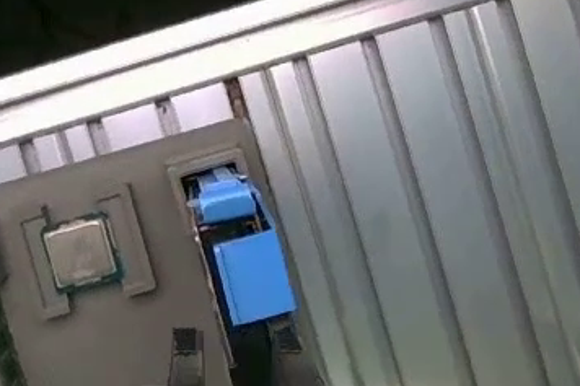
**Question:** gripper aperture needed for the square silver chip?
[A] 1.9 centimeters
[B] 5.9 centimeters
[C] 3.4 centimeters
[D] 1.1 centimeters
**Answer:** C

